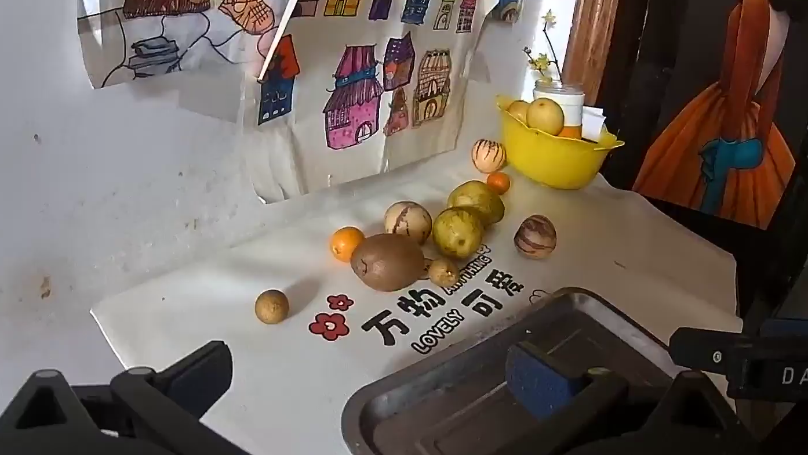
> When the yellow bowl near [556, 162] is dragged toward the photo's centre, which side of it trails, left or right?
right
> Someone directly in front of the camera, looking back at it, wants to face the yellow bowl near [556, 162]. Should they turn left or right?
left
